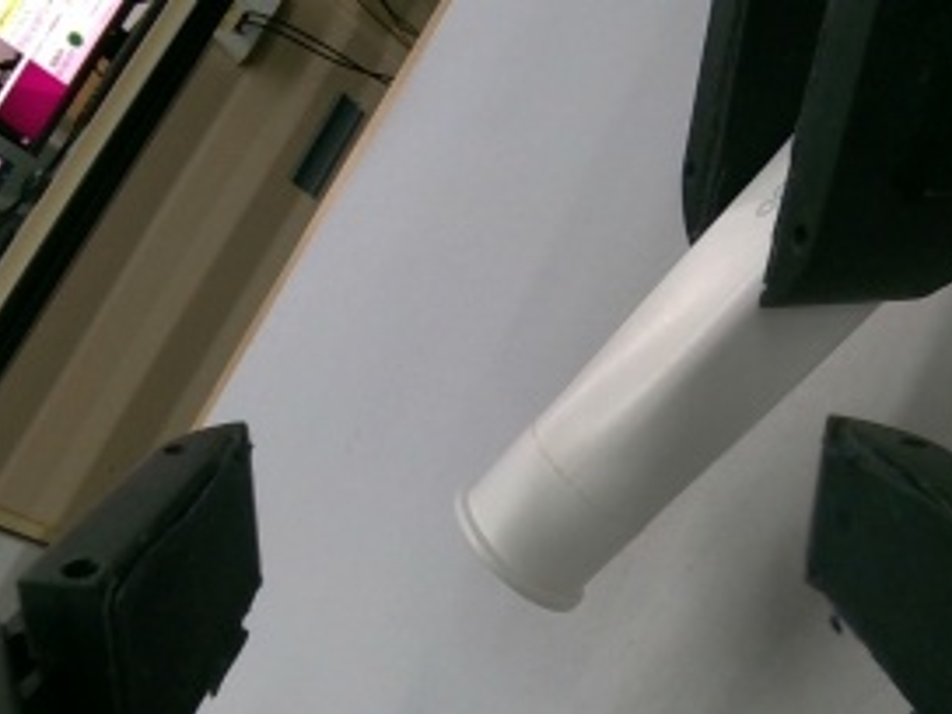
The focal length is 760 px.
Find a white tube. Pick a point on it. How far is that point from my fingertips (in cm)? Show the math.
Where the fingertips would meet: pixel (521, 470), depth ≈ 11.4 cm
White tube: pixel (705, 358), depth ≈ 10.5 cm
Forward = object depth - fingertip depth = 10.5 - 11.4 = -0.9 cm
Right of the fingertips ≈ 2.5 cm
Down from the fingertips ≈ -1.6 cm
Straight-line distance = √(forward² + right² + down²) = √((-0.9)² + 2.5² + (-1.6)²) = 3.1 cm
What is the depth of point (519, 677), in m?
0.17
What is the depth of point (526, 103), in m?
0.32
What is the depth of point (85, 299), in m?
1.31
